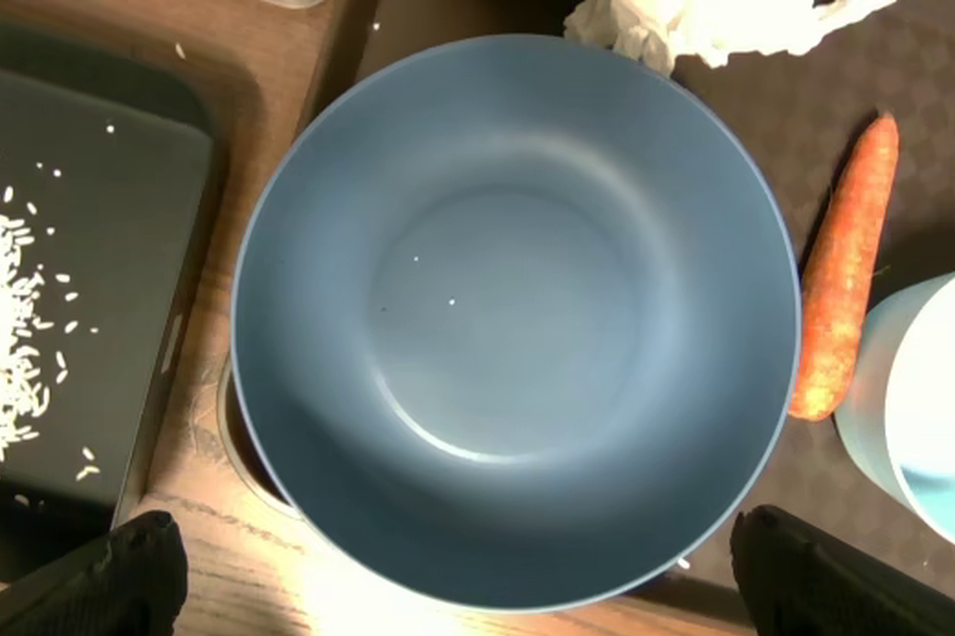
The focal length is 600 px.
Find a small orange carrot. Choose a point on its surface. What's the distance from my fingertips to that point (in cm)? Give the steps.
Where the fingertips would meet: at (449, 542), depth ≈ 9.5 cm
Small orange carrot: at (836, 283), depth ≈ 24.4 cm
Ahead = object depth − fingertip depth = 24.4 − 9.5 = 14.9 cm
Right of the fingertips ≈ 15.8 cm
Down from the fingertips ≈ -5.4 cm
Distance = √(ahead² + right² + down²) = √(14.9² + 15.8² + (-5.4)²) = 22.4 cm
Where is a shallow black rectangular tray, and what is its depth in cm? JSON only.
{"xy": [127, 202], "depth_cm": 23.8}
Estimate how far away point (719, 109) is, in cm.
25.5
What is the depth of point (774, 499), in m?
0.270
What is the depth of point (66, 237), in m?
0.237
